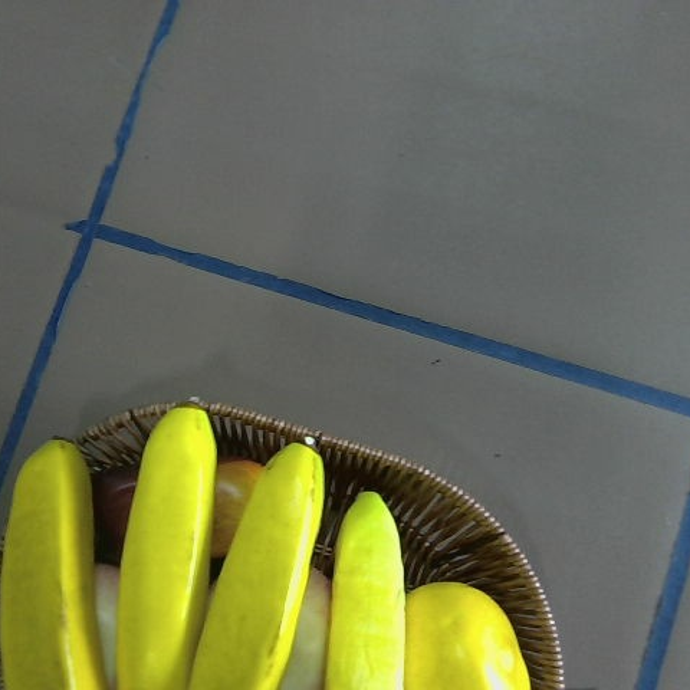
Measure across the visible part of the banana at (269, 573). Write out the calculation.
Real size ≈ 3.9 cm
Opposite edges: (225, 561), (307, 583)
Size in pixels = sqrt((307 - 225)^2 + (583 - 561)^2) = 85 px
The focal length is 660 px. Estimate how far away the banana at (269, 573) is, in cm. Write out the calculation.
Distance from the camera = focal length * real size / size in pixels = 660 * 3.9 / 85 = 30.3 cm
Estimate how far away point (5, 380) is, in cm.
44.2
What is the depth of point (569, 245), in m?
0.400
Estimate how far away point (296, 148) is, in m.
0.434
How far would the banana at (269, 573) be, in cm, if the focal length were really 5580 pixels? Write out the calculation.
Distance from the camera = focal length * real size / size in pixels = 5580 * 3.9 / 85 = 256.0 cm
